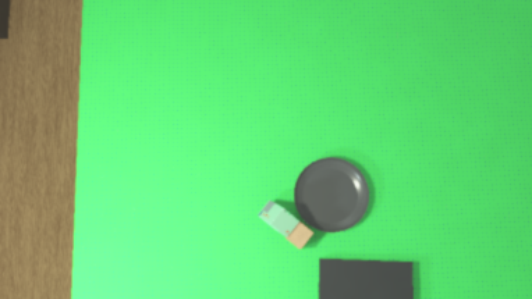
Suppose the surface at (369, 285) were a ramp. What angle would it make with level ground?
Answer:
0°
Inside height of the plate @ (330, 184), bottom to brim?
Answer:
1.9 centimeters
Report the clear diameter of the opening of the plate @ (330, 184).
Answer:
15.4 centimeters
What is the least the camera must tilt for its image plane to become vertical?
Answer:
79°
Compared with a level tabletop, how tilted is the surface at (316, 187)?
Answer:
0°
